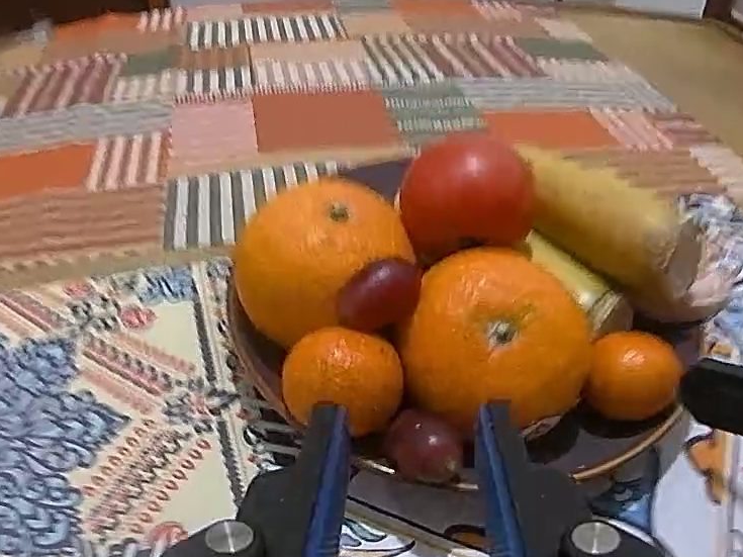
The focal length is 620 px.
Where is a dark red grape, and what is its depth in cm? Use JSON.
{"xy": [423, 446], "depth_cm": 17.5}
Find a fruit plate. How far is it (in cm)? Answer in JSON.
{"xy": [618, 456], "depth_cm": 18.7}
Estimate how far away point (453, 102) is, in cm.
86.8
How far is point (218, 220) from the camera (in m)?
0.613
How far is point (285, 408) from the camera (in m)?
0.192
